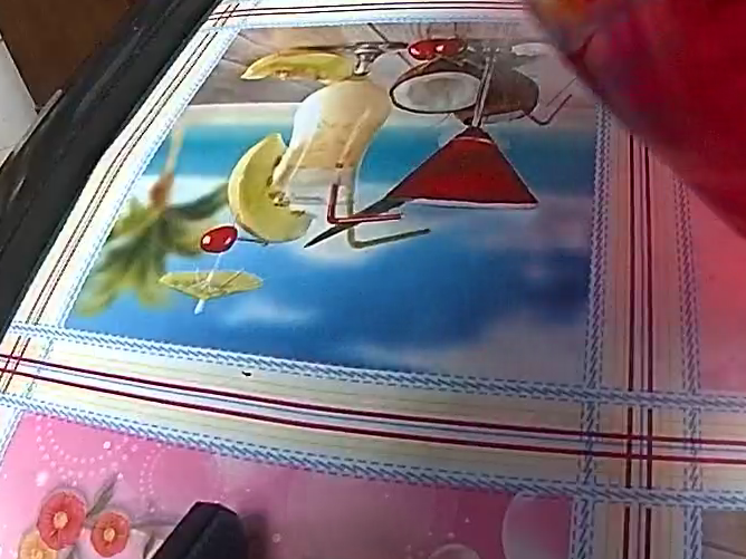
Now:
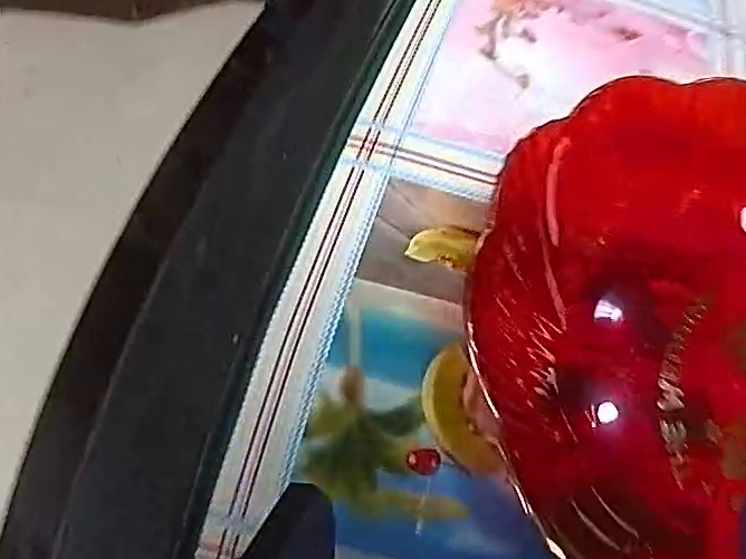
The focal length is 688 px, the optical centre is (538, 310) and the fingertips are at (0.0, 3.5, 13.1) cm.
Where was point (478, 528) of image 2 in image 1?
[270, 299]
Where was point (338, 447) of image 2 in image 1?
[136, 244]
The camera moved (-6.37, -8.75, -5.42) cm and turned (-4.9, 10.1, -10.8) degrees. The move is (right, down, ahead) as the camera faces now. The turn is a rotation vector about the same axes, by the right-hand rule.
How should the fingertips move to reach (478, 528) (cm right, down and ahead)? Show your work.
Same point in image 1: (270, 299)
Lens distortion: small
With the camera's turn undone = (270, 299) rotated by (4.9, -10.1, 10.8) degrees = (130, 169)
Shift in y = 169 - 528 = -359 px
Pixels from centre = 169 - 310 = -141 px
Depth = (focal length × move down - pixels from centre × move ahead) / shift = (688 × (-8.75) - (-141) × (-5.42)) / (-359) = (-6020 - 764.22) / (-359) = -6784.22 / (-359) = 18.9 cm
Right of the camera ≈ -1.7 cm
Down from the camera ≈ 6.2 cm
Offset = (right, down, depth) - fingertips = (-1.7, 6.2, 18.9) - (0.0, 3.5, 13.1) = (-1.7, 2.7, 5.8) cm
Between the fingers? no
